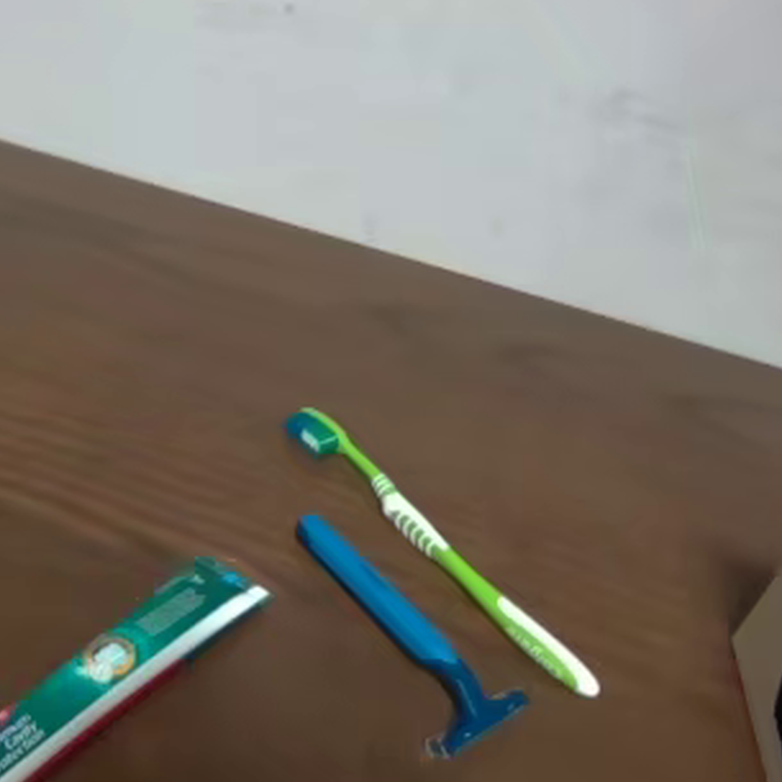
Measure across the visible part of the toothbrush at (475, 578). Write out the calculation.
Real size ≈ 18.2 cm
Edges: (297, 413), (598, 692)
Size in the image = √((598 − 297)² + (692 − 413)²) = 410 px
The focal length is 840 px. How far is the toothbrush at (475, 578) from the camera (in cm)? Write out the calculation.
Depth = focal length × real size / size in the image = 840 × 18.2 / 410 = 37.3 cm
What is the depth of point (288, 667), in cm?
29.5
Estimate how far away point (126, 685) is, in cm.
25.7
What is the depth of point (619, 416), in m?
0.503
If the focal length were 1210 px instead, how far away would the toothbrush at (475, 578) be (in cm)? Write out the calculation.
Depth = focal length × real size / size in the image = 1210 × 18.2 / 410 = 53.7 cm
